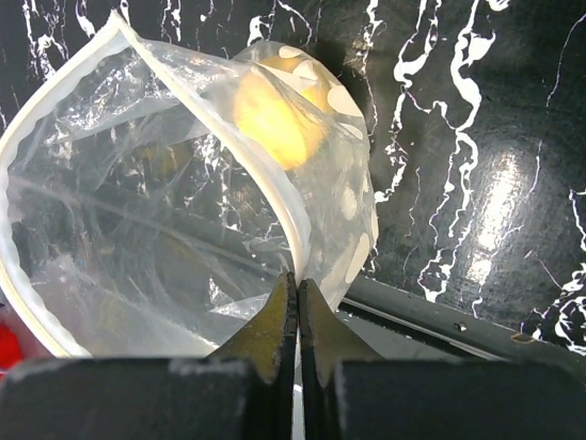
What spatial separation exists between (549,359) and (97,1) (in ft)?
1.740

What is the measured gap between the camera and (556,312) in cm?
30.5

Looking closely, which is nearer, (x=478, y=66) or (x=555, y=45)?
(x=555, y=45)

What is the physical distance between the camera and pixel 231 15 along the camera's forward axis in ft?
1.177

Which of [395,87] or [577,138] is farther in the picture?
[395,87]

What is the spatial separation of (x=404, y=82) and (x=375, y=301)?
19.5cm

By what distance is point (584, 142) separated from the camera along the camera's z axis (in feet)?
0.864

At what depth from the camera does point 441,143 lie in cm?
30.7

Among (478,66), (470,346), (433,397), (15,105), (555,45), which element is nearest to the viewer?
(433,397)

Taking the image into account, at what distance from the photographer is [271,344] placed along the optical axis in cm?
8.7

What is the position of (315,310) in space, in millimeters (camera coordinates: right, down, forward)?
(6, 24, 110)

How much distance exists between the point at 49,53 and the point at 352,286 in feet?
1.424

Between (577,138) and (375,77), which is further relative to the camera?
(375,77)

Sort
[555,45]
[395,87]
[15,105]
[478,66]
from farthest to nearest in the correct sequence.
[15,105] > [395,87] > [478,66] > [555,45]

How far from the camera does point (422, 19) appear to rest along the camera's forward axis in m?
0.287

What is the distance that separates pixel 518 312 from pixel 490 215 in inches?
3.25

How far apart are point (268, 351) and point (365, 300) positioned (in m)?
0.323

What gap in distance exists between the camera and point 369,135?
33.3 centimetres

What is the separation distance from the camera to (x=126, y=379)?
0.111ft

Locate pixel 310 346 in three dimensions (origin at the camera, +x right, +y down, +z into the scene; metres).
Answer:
(0.004, 0.026, 0.087)

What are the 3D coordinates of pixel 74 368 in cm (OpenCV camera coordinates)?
(-1.8, 1.2, 3.5)

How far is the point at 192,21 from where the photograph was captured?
0.380 meters
